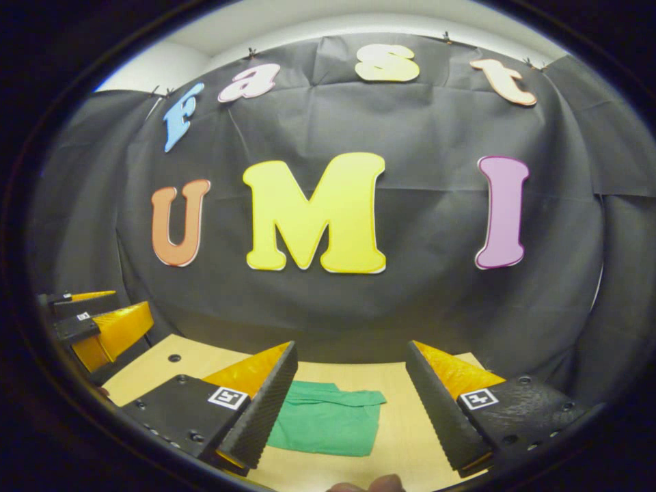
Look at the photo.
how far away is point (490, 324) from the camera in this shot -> 46.1 centimetres
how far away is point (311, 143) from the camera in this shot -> 48.8 centimetres
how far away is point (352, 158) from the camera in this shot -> 46.7 centimetres
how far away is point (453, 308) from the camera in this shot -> 46.2 centimetres
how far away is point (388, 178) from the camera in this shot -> 45.3 centimetres
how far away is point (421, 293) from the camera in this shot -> 46.2 centimetres
